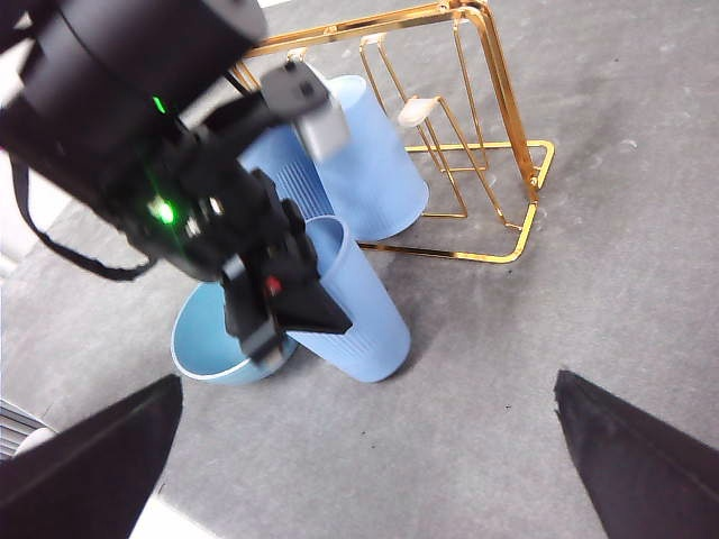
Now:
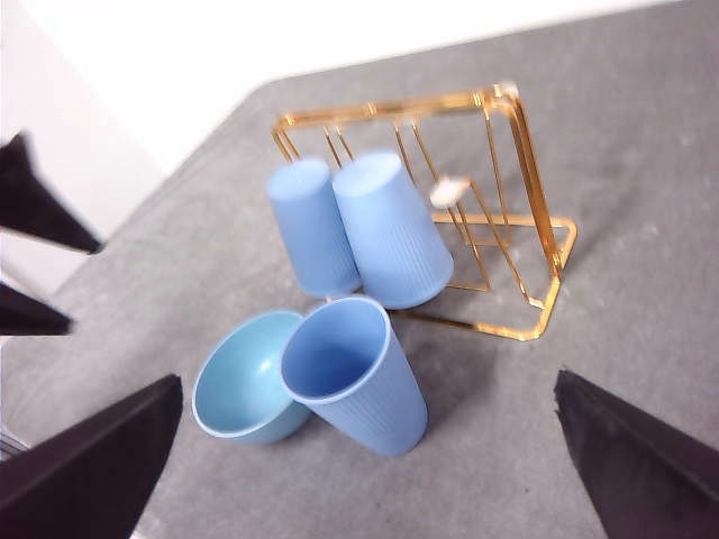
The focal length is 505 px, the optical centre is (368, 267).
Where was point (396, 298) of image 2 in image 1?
[370, 232]
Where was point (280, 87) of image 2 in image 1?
hidden
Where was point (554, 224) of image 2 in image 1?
[530, 143]
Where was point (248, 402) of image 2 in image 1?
[229, 345]
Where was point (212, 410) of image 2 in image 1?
[194, 356]
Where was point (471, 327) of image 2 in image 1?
[449, 254]
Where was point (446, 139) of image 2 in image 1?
[418, 65]
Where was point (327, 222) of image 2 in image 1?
[294, 155]
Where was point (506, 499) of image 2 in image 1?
[487, 417]
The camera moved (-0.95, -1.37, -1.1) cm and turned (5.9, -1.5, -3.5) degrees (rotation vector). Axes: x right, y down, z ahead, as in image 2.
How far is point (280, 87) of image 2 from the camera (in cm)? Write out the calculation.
Same point in image 1: hidden, so can't triangulate
Depth ≈ 102.9 cm
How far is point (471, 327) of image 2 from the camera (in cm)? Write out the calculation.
Same point in image 1: (449, 254)
Lens distortion: small
Without the rotation = (449, 254) rotated by (-5.9, 1.5, 3.5) degrees = (462, 312)
Disparity in y = 312 − 327 = -15 px
Pixels from centre = 312 − 267 = 45 px
Depth = (focal length × move down − pixels from centre × move ahead) / disparity = (505 × (-1.37) − 45 × (-1.1)) / (-15) = (-691.85 − (-49.5)) / (-15) = -642.35 / (-15) = 42.8 cm
